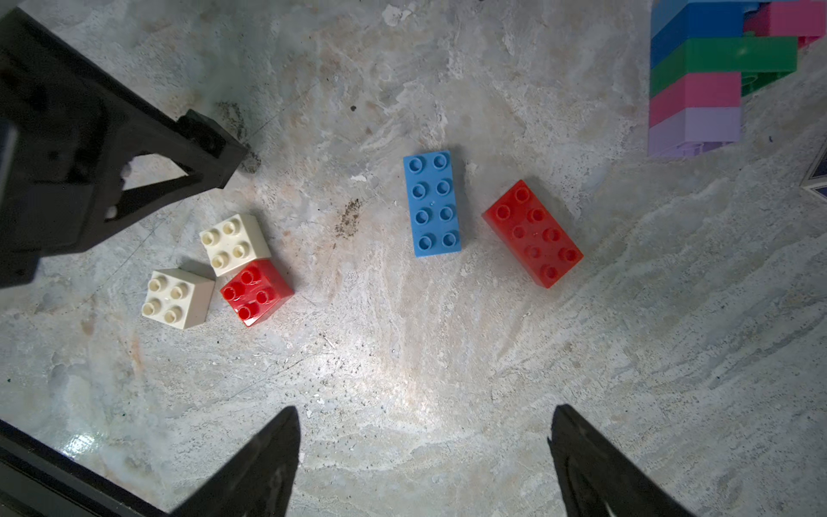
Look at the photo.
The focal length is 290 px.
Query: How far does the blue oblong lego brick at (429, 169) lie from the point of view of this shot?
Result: Close to 19.3cm.
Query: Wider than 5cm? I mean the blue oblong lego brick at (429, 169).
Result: No.
